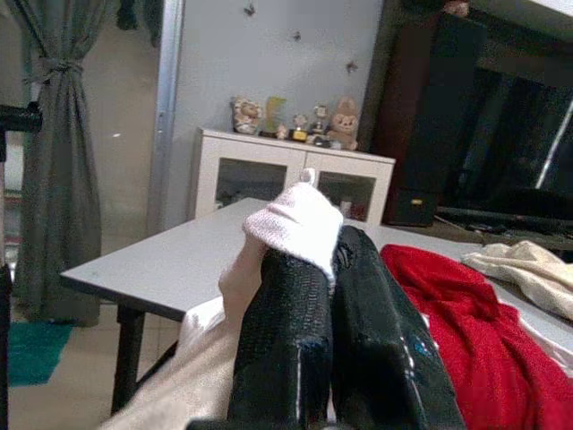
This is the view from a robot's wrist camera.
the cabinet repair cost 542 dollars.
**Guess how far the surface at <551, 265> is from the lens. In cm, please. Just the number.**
71.7

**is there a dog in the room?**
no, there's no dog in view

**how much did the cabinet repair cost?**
542 dollars

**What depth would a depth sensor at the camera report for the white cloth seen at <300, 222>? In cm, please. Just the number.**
7.6

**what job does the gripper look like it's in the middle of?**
it seems to be handling a piece of light-coloured cloth, maybe to fold or sort it.

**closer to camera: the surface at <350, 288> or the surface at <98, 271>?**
surface at <350, 288>

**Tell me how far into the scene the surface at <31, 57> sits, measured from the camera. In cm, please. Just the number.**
126.5

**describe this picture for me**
a black gripper holds a pale cloth over a grey table with red and cream fabric on it, in a room with a white cabinet topped with figurines, a grey curtain and a dark tall cabinet.

